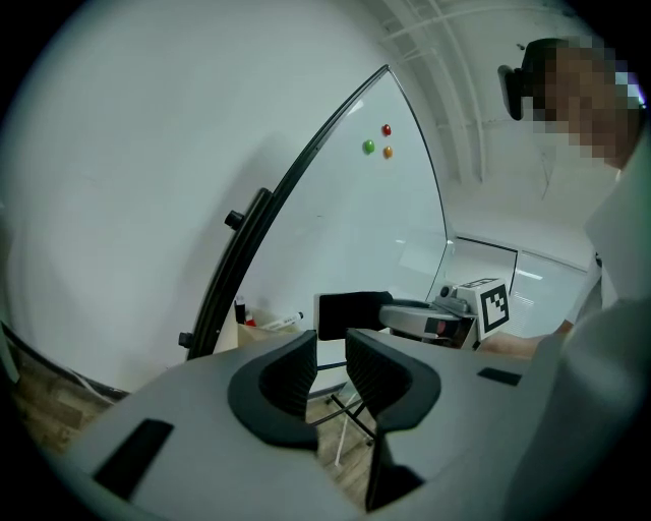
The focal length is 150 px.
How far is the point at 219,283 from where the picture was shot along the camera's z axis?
0.175 metres

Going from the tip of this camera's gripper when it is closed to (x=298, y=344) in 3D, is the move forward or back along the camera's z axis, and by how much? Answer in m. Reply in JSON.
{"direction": "back", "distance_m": 0.030}

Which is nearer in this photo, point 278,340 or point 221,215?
point 278,340

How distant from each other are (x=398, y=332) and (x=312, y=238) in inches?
7.64

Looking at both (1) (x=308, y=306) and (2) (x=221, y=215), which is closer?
(2) (x=221, y=215)

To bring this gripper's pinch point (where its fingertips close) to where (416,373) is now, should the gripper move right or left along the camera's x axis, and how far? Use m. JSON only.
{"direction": "right", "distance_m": 0.025}

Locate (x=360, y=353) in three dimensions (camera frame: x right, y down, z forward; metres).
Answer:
(0.020, 0.055, 0.078)

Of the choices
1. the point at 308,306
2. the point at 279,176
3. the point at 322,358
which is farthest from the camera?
the point at 322,358

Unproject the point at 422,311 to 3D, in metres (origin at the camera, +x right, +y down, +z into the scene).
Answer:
(0.118, 0.067, 0.163)

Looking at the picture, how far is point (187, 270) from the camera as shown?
166 millimetres

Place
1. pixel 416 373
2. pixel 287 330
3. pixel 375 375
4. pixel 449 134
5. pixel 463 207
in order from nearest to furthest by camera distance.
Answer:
pixel 416 373 → pixel 375 375 → pixel 287 330 → pixel 449 134 → pixel 463 207

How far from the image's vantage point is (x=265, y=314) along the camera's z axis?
241 mm

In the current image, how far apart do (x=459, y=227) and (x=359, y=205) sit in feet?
7.550

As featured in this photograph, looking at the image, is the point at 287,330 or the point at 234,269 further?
the point at 287,330

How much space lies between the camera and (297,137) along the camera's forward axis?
0.205 metres

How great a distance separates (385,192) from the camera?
363 mm

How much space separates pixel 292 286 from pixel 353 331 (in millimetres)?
182

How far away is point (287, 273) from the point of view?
0.250 m

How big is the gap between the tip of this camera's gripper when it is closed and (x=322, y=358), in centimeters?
34.7

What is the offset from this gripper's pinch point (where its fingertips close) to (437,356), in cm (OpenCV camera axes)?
(3.9, -1.2, -6.1)

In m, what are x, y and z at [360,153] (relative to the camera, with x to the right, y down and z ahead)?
(0.074, -0.220, 0.284)

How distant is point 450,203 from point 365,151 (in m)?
2.429

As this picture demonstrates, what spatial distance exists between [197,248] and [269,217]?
0.106 m

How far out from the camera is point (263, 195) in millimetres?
187

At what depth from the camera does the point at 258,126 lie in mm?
169

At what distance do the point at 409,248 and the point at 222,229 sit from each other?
574 millimetres

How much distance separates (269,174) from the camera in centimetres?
19.8
